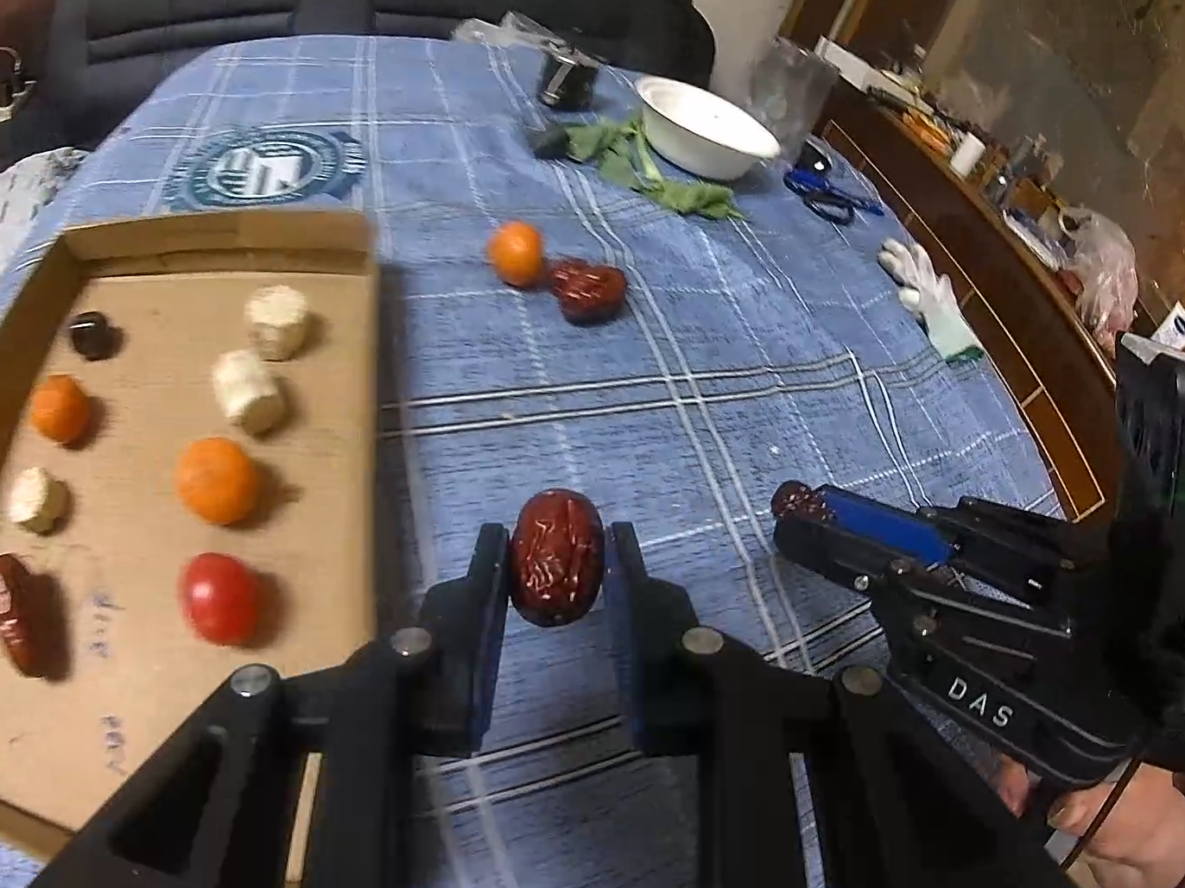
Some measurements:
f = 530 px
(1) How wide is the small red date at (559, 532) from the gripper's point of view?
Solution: 2.0 centimeters.
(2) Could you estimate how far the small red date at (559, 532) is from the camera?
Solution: 11.1 centimeters.
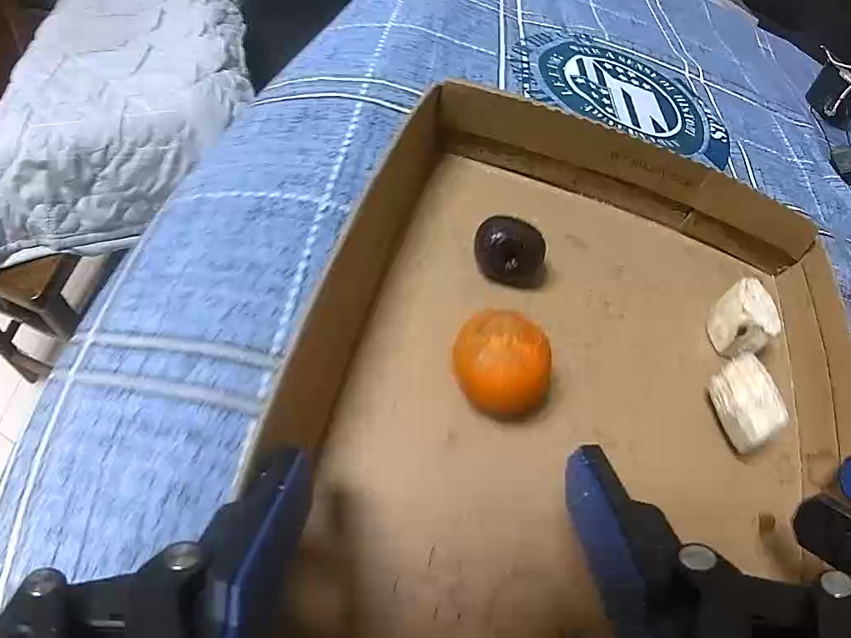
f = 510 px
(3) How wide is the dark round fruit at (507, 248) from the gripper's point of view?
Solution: 2.6 centimeters.
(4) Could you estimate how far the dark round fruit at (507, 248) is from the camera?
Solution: 17.4 centimeters.
